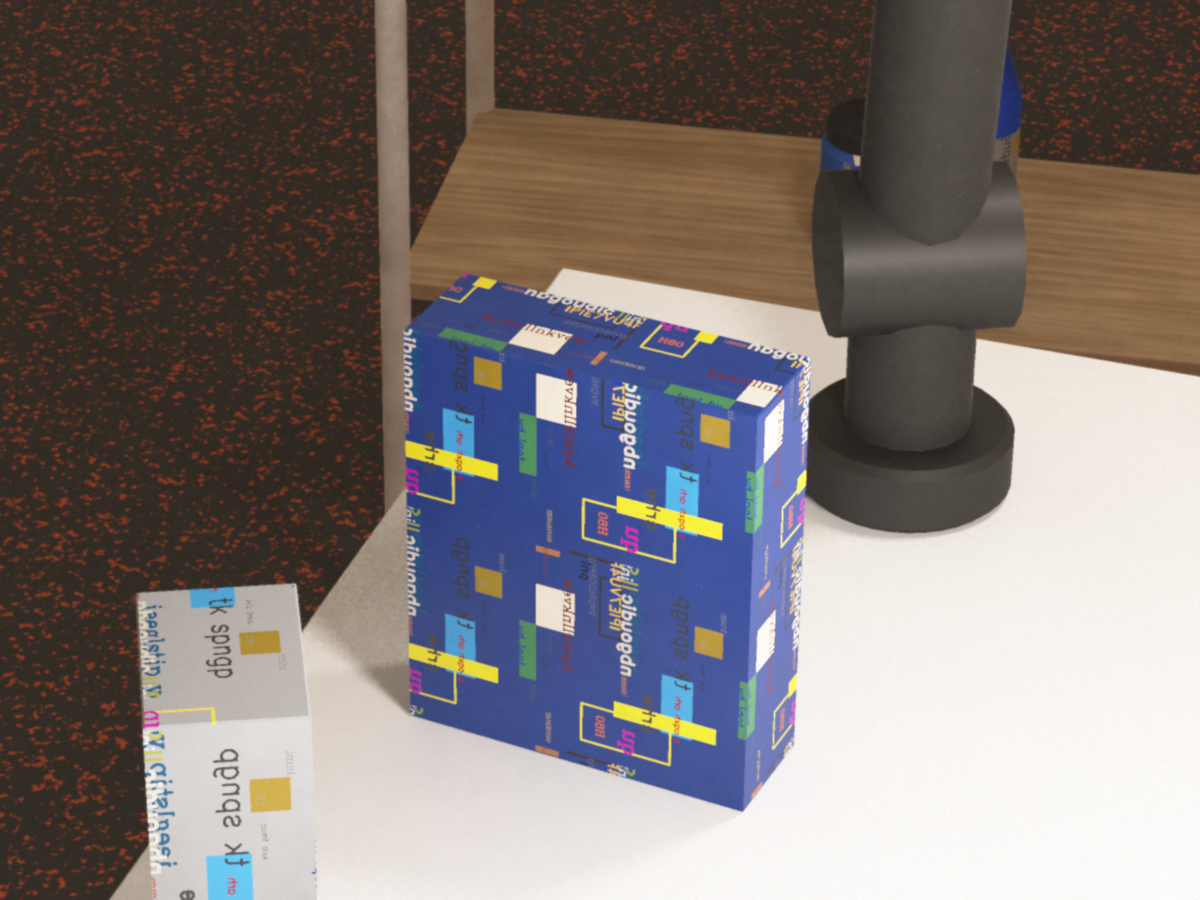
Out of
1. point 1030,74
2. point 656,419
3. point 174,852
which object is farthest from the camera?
point 1030,74

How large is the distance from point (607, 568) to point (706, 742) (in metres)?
0.089

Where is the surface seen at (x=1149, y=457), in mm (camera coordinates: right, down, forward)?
(271, 4, 1992)

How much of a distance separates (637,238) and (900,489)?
0.959 meters

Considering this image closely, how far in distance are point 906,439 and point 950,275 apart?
9.5 centimetres

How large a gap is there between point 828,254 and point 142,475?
4.324 feet

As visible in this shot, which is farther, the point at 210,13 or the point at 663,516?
the point at 210,13

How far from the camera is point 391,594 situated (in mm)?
1880

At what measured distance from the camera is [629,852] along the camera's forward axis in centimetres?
171.2

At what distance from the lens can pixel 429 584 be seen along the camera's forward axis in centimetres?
175.4

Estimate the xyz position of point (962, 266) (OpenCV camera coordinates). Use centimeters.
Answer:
(16.8, -8.5, 186.9)

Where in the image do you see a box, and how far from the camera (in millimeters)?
(605, 537), 1698 millimeters

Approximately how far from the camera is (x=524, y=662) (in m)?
1.751

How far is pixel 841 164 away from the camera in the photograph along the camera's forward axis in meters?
2.776

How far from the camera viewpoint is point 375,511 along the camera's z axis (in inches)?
121.51

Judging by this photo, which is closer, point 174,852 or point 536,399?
point 174,852

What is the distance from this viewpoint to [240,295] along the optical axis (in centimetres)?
337.3

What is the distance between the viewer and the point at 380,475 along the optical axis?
313.1 centimetres
